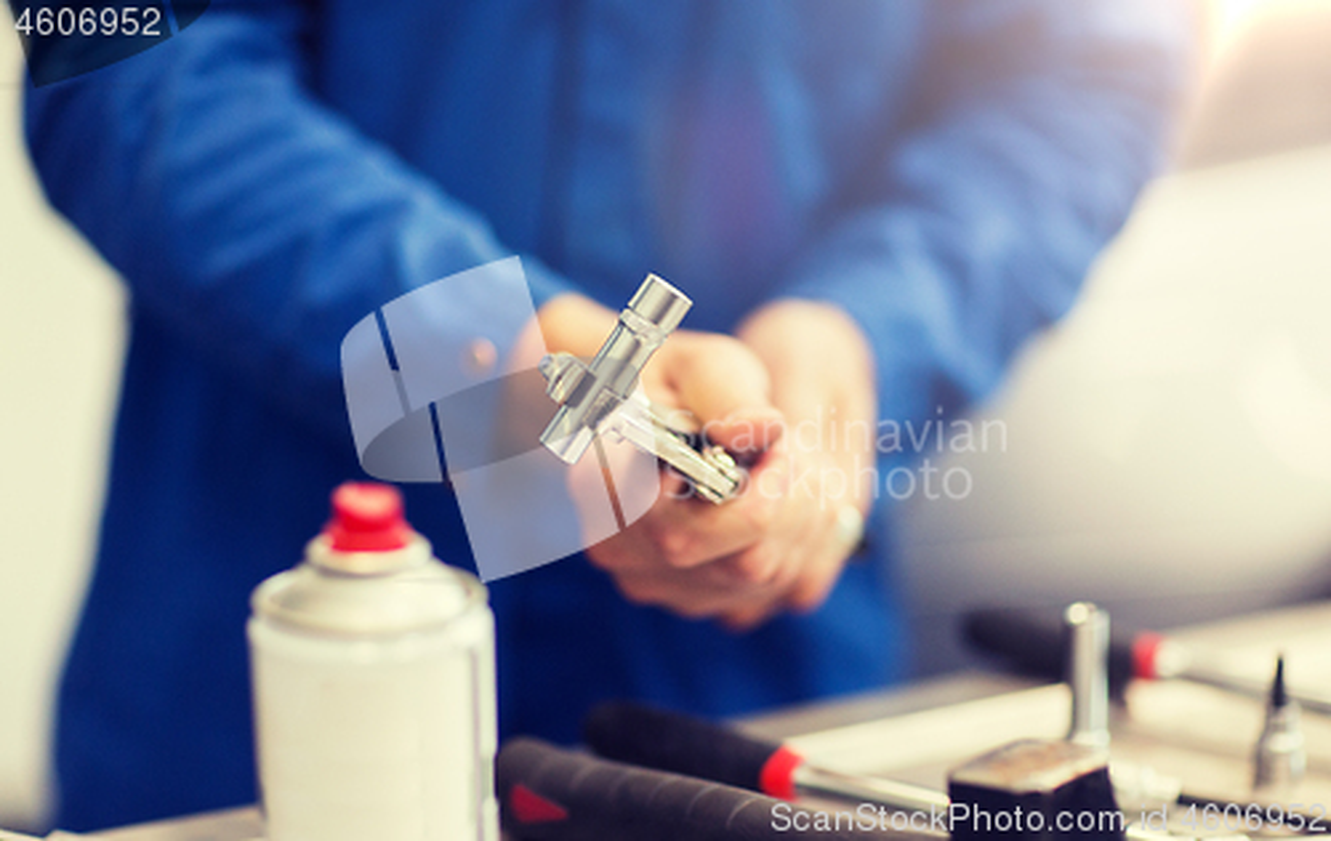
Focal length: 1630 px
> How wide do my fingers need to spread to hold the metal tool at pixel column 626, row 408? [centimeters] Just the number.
7.1
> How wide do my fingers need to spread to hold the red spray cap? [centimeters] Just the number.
2.4
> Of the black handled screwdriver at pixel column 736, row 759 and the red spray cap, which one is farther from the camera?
black handled screwdriver
